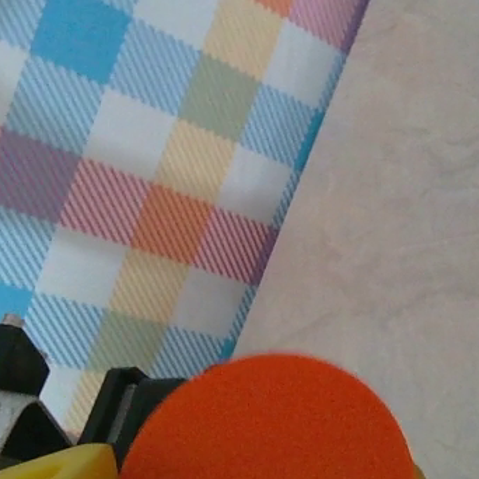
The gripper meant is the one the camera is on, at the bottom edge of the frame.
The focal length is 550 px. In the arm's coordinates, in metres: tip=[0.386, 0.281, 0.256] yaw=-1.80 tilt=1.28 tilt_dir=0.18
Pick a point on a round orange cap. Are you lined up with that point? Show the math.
Round orange cap: at (272, 475)
Spot straight below the gripper: (314, 472)
Gap right in the picture ≈ 0.000 m
Gap up in the picture ≈ -0.002 m
Picture right, in the arm's axes = (cos(yaw), sin(yaw)) = (cos(-1.80), sin(-1.80)) = (-0.227, -0.974)
Picture up, in the arm's axes = (-sin(yaw), cos(yaw)) = (0.974, -0.227)
Move = gap right × picture right + gap up × picture up = 0.000 × (-0.227, -0.974) + (-0.002) × (0.974, -0.227) = (-0.002, 0.000) m
New position = tip + move = (0.386, 0.281) + (-0.002, 0.000) = (0.384, 0.281) m
Distance to move = √((-0.002)² + 0.000²) = 0.002 m
Lined up (within 0.02 m)? 0.002 < 0.02, so yes
